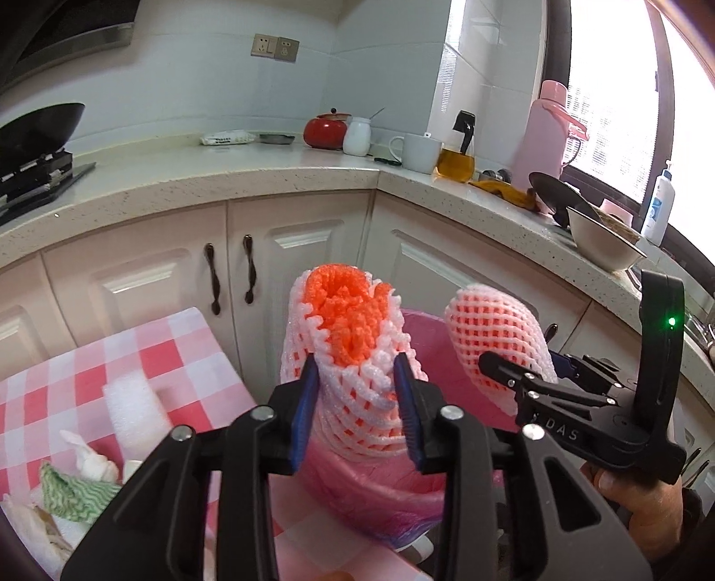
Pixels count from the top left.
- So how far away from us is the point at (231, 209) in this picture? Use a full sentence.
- The point at (231, 209) appears at a camera distance of 14.1 in.
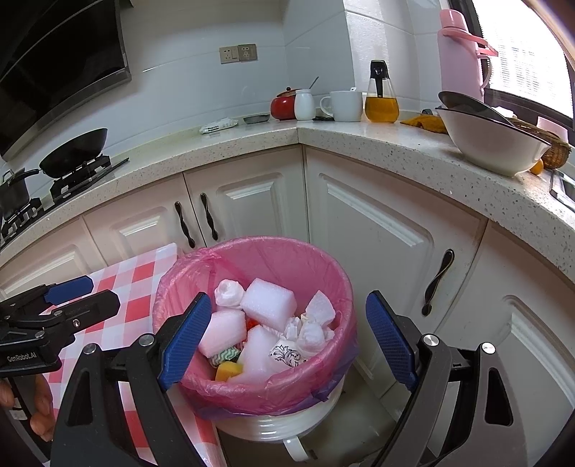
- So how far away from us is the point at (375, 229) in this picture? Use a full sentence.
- The point at (375, 229) appears at a camera distance of 14.7 in.
